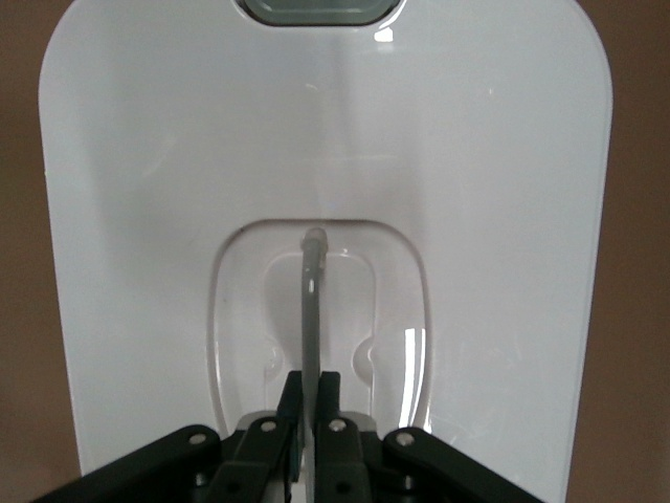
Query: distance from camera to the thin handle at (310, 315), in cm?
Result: Approx. 16.3cm.
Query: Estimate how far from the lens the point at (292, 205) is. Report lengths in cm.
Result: Approx. 16.4cm.
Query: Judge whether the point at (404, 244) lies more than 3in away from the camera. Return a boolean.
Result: True
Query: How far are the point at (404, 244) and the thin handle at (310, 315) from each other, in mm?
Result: Approx. 48mm.
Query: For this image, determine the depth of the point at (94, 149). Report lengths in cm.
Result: Approx. 16.1cm.
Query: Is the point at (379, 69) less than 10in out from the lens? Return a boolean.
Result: True
